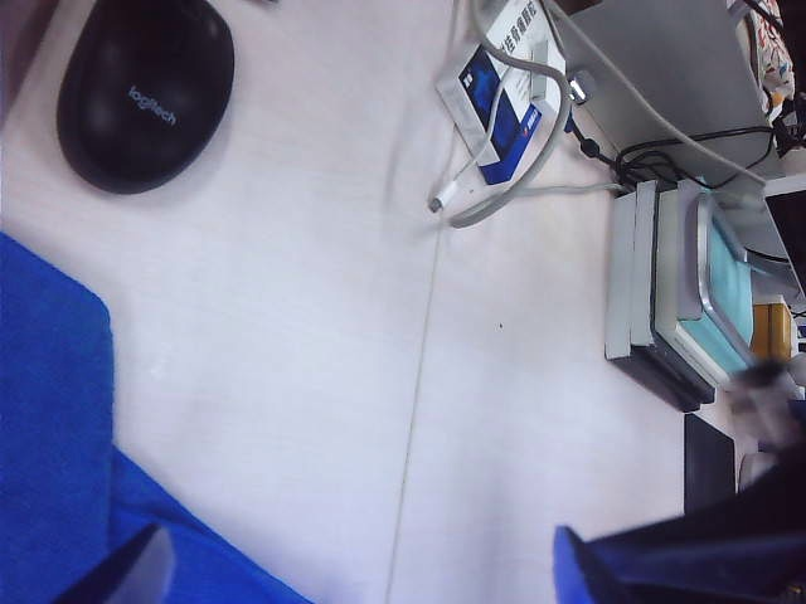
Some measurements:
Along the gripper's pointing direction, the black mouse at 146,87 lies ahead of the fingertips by 7 inches.
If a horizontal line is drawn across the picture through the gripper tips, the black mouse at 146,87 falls above it.
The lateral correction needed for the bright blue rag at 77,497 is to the left.
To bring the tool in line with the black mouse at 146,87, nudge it left.
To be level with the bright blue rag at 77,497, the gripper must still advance 3 inches.
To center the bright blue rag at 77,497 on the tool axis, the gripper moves 5 inches to the left and 3 inches down.
